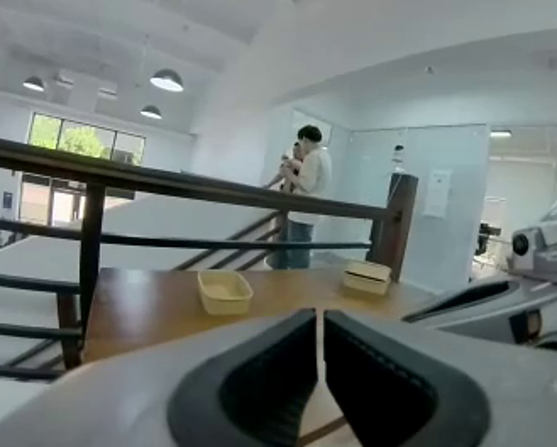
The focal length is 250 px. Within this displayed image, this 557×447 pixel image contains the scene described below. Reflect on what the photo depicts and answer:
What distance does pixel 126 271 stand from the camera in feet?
2.18

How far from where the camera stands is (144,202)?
2.08 meters

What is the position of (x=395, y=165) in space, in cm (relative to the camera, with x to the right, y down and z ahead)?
(76.0, -37.2, 151.5)

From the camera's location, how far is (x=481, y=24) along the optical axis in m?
0.94

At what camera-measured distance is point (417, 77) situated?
288.3cm

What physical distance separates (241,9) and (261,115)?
5.094 ft

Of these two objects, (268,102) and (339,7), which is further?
(268,102)

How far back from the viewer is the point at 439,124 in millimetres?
2813

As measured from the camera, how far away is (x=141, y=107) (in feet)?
15.86

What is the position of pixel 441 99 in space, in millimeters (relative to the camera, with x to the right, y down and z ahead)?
(2180, -1652, 2734)

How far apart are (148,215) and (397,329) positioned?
91.07 inches

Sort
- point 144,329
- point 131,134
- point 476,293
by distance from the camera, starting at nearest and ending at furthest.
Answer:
point 476,293 < point 144,329 < point 131,134

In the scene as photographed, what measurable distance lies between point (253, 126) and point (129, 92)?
125.76 inches

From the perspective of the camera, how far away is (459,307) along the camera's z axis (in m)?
0.14

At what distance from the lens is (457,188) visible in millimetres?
2723

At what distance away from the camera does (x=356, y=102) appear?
154.69 inches

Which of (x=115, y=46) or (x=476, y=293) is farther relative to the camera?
(x=115, y=46)

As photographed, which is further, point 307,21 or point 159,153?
point 159,153

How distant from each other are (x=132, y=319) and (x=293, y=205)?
74.0 cm

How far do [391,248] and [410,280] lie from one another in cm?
207.4

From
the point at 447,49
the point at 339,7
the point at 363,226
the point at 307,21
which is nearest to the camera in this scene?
the point at 447,49

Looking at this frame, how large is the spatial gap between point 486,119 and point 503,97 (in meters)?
0.35

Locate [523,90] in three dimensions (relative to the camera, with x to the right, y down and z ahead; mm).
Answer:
(2839, -1474, 1879)
